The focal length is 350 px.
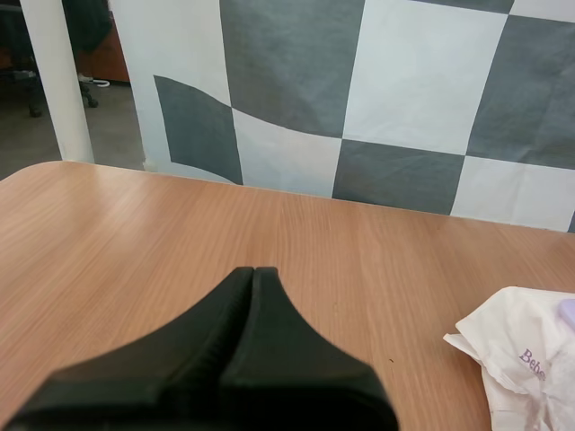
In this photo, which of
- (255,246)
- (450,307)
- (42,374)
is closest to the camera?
(42,374)

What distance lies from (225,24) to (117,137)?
1.899 metres

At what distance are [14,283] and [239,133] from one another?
27.9 centimetres

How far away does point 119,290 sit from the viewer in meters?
0.288

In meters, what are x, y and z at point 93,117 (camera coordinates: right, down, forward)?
(-1.299, -0.630, 2.248)

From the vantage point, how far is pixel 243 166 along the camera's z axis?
47.0 centimetres

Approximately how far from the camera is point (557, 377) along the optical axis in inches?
7.71

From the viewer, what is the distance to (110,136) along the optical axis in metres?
2.029

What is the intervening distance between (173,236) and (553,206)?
1.521ft

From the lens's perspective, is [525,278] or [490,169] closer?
[525,278]

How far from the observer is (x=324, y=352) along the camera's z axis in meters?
0.069

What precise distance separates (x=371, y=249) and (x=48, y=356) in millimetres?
291

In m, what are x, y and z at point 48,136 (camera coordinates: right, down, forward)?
(-1.407, -0.449, 1.985)

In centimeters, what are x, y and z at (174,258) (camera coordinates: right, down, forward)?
(-11.2, 4.1, 32.8)

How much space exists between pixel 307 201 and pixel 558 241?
31.3cm

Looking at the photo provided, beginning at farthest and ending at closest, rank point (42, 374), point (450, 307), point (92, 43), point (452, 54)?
point (92, 43) > point (452, 54) > point (450, 307) > point (42, 374)

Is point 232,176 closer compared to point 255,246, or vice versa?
point 255,246

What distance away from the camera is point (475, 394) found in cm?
24.3

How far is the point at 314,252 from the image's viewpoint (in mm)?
357

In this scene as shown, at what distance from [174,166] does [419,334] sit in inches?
15.32

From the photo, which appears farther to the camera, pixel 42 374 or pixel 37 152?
pixel 37 152

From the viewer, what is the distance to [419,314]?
301 mm

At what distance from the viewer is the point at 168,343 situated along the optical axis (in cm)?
7.2
